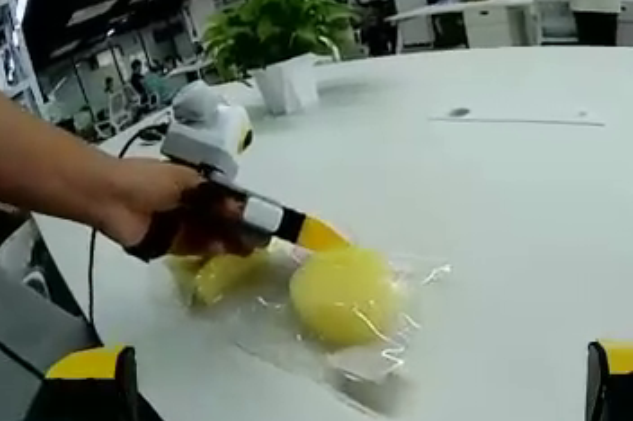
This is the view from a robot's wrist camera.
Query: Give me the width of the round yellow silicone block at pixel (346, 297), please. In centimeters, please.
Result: 7.2 cm or so.
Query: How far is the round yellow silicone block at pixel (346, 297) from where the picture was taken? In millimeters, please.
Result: Depth: 254 mm.
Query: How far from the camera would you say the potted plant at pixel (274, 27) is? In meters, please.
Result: Its depth is about 0.714 m.
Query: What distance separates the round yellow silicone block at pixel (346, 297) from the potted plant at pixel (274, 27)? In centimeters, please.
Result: Close to 63.0 cm.
